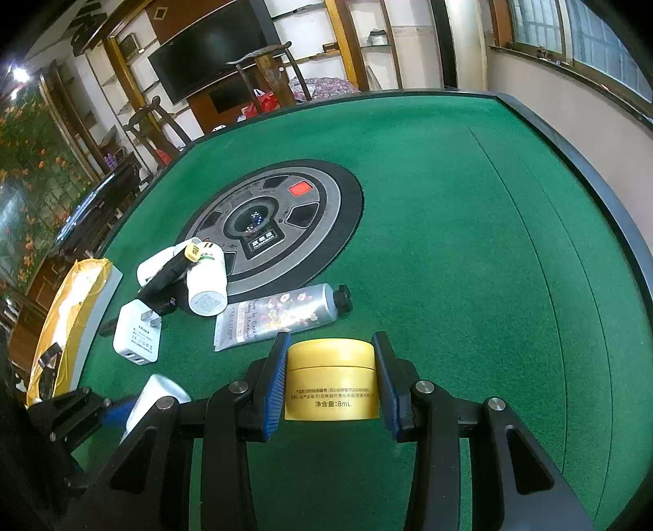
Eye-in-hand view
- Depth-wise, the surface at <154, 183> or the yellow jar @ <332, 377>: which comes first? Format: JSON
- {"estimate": "yellow jar @ <332, 377>"}
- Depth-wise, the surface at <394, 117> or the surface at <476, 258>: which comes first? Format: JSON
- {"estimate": "surface at <476, 258>"}
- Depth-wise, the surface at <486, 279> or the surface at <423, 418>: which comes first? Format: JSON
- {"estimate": "surface at <423, 418>"}
